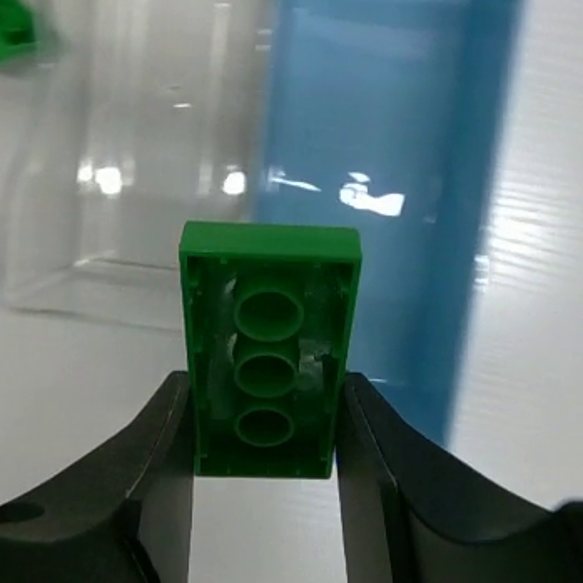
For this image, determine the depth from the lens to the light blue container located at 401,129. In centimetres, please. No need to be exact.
26 cm
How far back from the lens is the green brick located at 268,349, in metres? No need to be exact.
0.12 m
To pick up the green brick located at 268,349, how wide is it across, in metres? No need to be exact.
0.03 m
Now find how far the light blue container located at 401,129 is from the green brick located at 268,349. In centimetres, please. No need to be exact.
16 cm
